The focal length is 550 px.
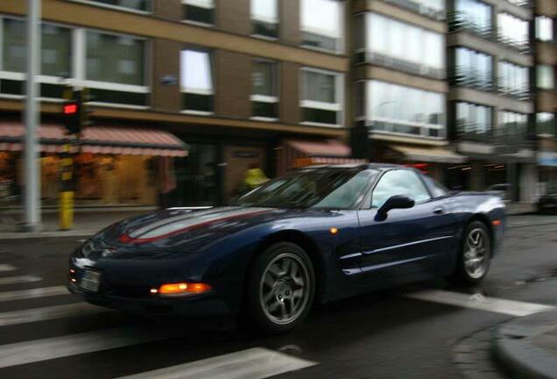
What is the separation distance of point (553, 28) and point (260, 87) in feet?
88.3

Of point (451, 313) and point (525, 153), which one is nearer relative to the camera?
point (451, 313)

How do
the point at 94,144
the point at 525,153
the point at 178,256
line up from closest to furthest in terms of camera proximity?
the point at 178,256
the point at 94,144
the point at 525,153

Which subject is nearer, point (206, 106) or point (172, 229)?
point (172, 229)

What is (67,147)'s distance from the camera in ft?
41.1

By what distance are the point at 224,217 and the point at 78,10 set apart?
14801mm

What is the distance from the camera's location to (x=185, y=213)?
15.8ft

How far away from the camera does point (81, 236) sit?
12.0m

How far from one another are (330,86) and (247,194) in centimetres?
1889

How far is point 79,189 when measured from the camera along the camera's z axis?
17109 mm

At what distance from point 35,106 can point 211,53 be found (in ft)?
28.2

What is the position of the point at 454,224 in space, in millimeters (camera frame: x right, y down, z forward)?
(1889, 370, 5863)

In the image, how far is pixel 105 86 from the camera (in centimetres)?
1747

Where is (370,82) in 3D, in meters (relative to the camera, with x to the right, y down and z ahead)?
(4.11, -4.78, 24.61)

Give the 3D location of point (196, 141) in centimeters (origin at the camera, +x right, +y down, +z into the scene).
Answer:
(-299, -174, 2000)

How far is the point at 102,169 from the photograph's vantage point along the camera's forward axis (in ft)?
57.2

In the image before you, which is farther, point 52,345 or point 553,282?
point 553,282

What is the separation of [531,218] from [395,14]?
11627 mm

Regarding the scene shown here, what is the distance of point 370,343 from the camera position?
13.4ft

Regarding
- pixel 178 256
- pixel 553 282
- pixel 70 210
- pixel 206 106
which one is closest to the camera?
pixel 178 256

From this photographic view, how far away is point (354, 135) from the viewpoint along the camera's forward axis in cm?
1711

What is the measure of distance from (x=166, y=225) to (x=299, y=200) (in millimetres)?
1285

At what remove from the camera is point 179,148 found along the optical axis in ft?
56.4
